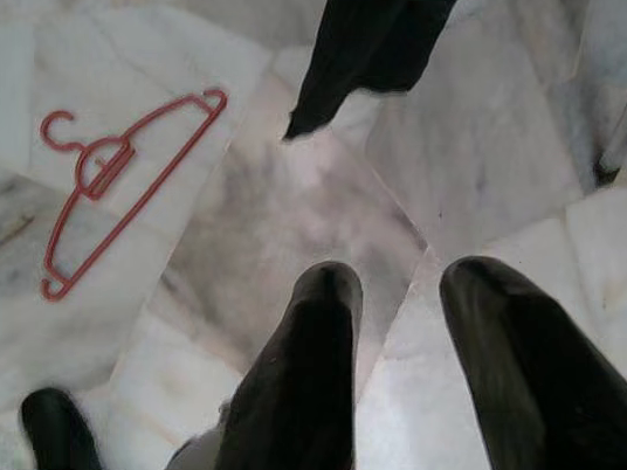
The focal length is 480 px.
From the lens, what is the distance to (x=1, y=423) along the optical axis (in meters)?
0.64

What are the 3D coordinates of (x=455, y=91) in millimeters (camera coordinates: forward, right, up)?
(689, 210, 211)

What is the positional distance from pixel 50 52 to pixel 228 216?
0.36m

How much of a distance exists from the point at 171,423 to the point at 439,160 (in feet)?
1.70

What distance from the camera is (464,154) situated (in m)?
0.68

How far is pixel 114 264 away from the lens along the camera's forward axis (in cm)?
65.8

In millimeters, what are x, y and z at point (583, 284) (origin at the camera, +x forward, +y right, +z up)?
(658, 386, -71)

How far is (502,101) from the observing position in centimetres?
68.8

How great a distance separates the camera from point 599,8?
0.71 metres

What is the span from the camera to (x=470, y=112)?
68.5cm

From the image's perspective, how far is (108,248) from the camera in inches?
26.02

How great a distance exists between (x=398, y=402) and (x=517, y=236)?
0.946ft

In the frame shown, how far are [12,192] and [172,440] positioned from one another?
407 millimetres

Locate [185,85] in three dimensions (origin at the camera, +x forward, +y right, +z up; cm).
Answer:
(68.9, -18.4, 21.4)

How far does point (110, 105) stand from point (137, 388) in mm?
397

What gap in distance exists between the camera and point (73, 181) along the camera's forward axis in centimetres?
67.3

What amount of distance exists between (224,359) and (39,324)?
0.25 metres

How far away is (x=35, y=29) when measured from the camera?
704mm
